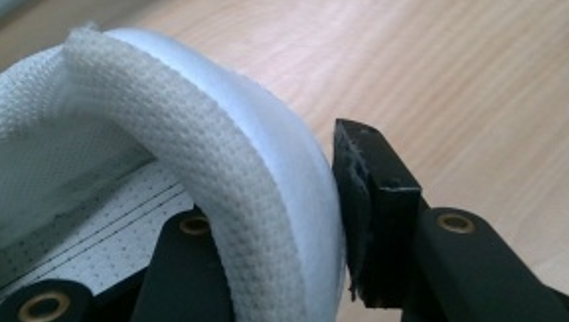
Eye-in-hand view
Q1. Where along the depth axis is the surface at (378, 52), counting from the camera? (Unit: cm) Round it. Leave out the unit.
A1. 22

Q2. The surface at (52, 16) nearer to the lens than the surface at (487, 60)?
A2. yes

Q3. how far away is the surface at (218, 172) from the camera in this shot
(Unit: cm) Round it. Leave out the unit.
A3. 7

Q4. depth of the surface at (352, 204)
(Unit: cm) Round it. Leave out the unit.
A4. 9

Q5. Could you work out the distance between the surface at (378, 52) and the surface at (52, 16)? (Unit: cm) Round it. Leave out the unit.
A5. 16

Q6. please estimate depth for the surface at (550, 228)
(Unit: cm) Round it. Leave out the unit.
A6. 21

Q7. Estimate the camera's range to the surface at (544, 74). (Unit: cm) Round it. Leave out the unit.
A7. 23

